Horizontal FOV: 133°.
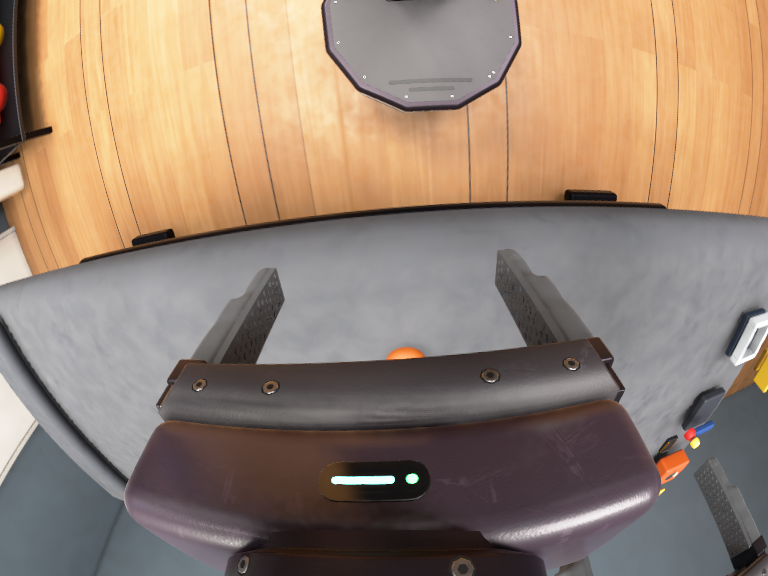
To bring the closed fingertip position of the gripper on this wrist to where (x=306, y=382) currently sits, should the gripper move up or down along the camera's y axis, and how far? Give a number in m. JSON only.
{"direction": "down", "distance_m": 0.028}

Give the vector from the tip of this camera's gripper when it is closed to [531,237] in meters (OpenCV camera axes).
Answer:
(0.157, -0.048, 0.164)

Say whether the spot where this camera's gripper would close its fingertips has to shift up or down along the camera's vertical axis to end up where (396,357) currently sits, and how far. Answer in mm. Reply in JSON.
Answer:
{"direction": "down", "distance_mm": 86}

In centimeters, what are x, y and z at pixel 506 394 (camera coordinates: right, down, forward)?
(2.6, 2.2, 6.4)

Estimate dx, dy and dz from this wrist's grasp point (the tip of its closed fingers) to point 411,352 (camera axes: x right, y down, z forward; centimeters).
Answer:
(3.0, 8.0, 20.7)

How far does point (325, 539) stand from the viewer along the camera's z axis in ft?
0.12

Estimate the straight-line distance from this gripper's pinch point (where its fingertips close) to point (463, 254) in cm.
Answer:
18.5

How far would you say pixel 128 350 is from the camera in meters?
0.40

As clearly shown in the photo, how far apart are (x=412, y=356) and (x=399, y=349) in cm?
1.8

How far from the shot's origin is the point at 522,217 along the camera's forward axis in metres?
0.34

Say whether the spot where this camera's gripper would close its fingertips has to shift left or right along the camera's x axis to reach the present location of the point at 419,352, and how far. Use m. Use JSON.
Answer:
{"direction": "right", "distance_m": 0.040}

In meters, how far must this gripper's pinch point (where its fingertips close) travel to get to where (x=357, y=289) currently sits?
0.18

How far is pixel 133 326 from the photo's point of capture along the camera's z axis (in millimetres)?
375

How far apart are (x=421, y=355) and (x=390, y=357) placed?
36mm

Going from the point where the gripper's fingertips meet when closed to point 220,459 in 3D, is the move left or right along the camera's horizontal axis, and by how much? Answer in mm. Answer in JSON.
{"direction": "left", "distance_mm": 34}

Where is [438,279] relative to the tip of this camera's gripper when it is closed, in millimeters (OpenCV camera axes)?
(54, -2, 171)

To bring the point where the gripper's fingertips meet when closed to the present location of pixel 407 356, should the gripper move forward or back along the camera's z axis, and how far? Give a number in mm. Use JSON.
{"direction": "forward", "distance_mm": 205}

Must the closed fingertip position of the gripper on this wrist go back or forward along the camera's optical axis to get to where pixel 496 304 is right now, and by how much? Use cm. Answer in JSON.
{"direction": "forward", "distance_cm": 18.3}

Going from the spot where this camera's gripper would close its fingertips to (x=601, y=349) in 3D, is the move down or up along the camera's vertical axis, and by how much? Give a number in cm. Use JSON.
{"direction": "down", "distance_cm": 2.5}

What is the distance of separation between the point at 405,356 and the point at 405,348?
1.1cm
